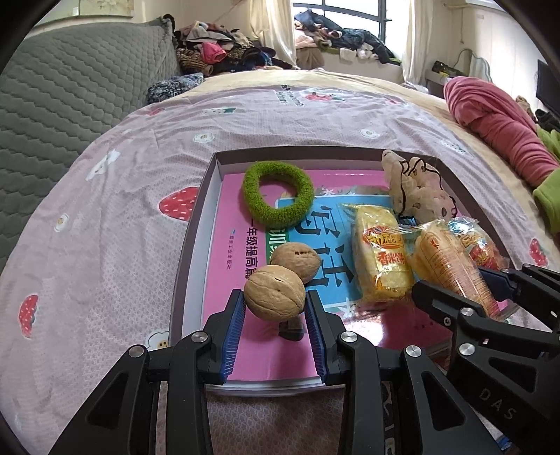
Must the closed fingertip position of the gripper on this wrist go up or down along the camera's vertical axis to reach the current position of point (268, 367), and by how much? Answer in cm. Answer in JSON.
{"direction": "down", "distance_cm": 4.6}

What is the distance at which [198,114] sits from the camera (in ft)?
1.313

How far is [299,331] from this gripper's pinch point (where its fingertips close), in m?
0.031

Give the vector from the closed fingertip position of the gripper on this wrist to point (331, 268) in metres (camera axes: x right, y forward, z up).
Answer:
(0.043, 0.034, 0.013)

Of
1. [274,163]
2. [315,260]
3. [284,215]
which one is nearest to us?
[315,260]

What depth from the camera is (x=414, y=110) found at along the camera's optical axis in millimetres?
475

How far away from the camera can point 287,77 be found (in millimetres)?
816

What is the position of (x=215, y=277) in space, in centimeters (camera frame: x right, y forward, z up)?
(-4.7, 16.1, -2.9)

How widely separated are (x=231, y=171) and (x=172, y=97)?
866 millimetres

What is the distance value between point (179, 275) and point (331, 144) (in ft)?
0.808

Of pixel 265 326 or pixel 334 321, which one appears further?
pixel 265 326

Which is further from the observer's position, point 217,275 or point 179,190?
point 179,190

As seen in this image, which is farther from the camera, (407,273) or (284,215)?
(284,215)

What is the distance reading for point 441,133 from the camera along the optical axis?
36.9cm

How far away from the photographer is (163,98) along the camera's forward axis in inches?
28.68

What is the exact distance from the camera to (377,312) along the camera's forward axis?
0.458 ft

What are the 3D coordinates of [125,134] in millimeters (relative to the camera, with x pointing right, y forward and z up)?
(-359, 375, 249)

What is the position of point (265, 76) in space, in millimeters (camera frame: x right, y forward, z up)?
(-54, 857, 816)

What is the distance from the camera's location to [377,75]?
1.866 m

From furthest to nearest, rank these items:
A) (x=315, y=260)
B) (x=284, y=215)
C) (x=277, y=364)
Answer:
(x=284, y=215) > (x=315, y=260) > (x=277, y=364)

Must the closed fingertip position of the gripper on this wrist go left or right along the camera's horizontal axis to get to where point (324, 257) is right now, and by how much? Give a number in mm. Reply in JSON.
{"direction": "right", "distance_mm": 39}

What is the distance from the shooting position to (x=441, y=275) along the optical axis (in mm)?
104

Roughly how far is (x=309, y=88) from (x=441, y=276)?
2.146 feet

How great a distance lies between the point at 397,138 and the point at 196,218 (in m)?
0.344

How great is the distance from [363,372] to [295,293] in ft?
0.196

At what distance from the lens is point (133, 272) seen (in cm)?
16.4

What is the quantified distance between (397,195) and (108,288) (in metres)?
0.270
